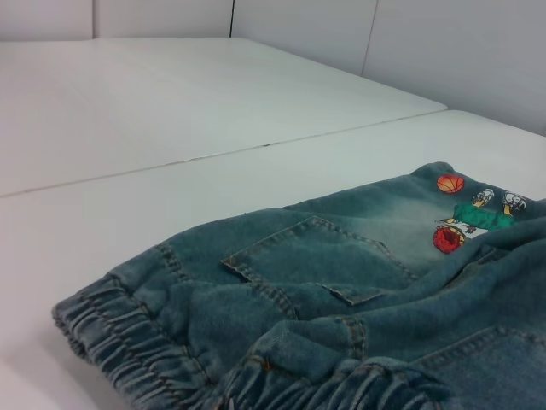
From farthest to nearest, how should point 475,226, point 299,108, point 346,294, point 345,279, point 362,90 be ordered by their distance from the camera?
point 362,90, point 299,108, point 475,226, point 345,279, point 346,294

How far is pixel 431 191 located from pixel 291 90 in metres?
0.411

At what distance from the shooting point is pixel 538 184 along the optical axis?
0.667 m

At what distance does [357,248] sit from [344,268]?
3.4cm

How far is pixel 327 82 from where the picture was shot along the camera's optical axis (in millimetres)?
1020

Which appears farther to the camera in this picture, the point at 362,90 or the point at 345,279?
the point at 362,90

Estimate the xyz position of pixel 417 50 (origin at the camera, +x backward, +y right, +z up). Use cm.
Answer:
(-104.8, 30.1, 31.6)

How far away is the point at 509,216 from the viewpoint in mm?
556

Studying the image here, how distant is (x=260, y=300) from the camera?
0.323m

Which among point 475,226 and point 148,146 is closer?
point 475,226

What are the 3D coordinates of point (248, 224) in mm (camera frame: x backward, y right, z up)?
(-433, -15, -13)

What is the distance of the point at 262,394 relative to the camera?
10.43 inches

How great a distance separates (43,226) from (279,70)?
74.0 centimetres

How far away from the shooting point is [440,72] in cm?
102.7

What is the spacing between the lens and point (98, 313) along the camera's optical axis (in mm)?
305

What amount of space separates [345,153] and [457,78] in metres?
0.461

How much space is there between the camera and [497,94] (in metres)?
0.963

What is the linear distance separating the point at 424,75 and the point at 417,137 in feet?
1.061

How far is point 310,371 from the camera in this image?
278 mm

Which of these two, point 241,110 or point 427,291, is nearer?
point 427,291

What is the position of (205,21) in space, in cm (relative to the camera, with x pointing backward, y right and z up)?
(-127.3, -15.1, 45.5)

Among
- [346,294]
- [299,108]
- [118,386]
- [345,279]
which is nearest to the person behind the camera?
[118,386]

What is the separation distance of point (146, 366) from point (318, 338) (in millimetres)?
98
